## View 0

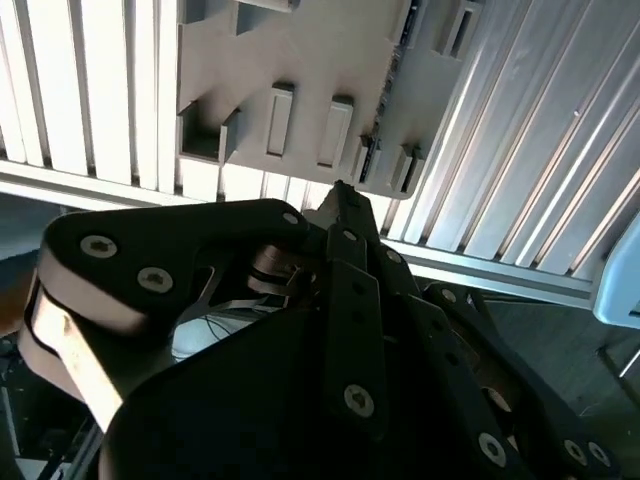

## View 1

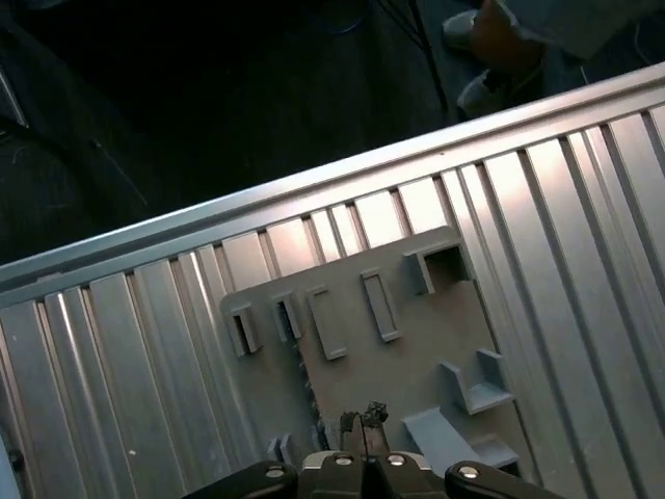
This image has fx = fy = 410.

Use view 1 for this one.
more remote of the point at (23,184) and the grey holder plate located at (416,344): point at (23,184)
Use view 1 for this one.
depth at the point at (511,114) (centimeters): 36
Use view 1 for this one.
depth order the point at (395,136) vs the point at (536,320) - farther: point at (395,136)
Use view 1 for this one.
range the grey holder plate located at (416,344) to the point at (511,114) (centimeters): 22
